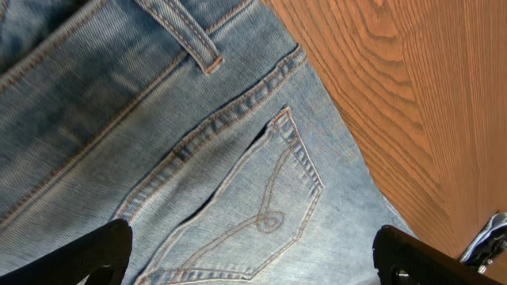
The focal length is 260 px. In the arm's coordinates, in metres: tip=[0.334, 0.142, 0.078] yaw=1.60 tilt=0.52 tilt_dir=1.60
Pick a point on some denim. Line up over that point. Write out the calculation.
Denim: at (175, 133)
Where the gripper would land: (186, 146)
Offset right in the image ≈ -0.006 m
Offset up in the image ≈ 0.009 m
Image right, in the arm's axes = (cos(yaw), sin(yaw)) = (cos(1.60), sin(1.60)) = (-0.029, 1.000)
Image up, in the arm's axes = (-sin(yaw), cos(yaw)) = (-1.000, -0.029)
Move = offset right × image right + offset up × image up = -0.006 × (-0.029, 1.000) + 0.009 × (-1.000, -0.029) = (-0.009, -0.006) m
Target = tip + move = (0.334, 0.142) + (-0.009, -0.006) = (0.325, 0.136) m
Distance to move = √((-0.009)² + (-0.006)²) = 0.011 m
Already lined up (within 0.02 m)? 0.011 < 0.02, so yes
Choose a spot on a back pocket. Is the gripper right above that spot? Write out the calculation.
Back pocket: at (247, 226)
Where the gripper would land: (186, 146)
Offset right in the image ≈ 0.041 m
Offset up in the image ≈ -0.082 m
Image right, in the arm's axes = (cos(yaw), sin(yaw)) = (cos(1.60), sin(1.60)) = (-0.029, 1.000)
Image up, in the arm's axes = (-sin(yaw), cos(yaw)) = (-1.000, -0.029)
Move = offset right × image right + offset up × image up = 0.041 × (-0.029, 1.000) + (-0.082) × (-1.000, -0.029) = (0.081, 0.043) m
Target = tip + move = (0.334, 0.142) + (0.081, 0.043) = (0.415, 0.185) m
Distance to move = √(0.081² + 0.043²) = 0.092 m
Lined up (within 0.02 m)? 0.092 ≥ 0.02, so no
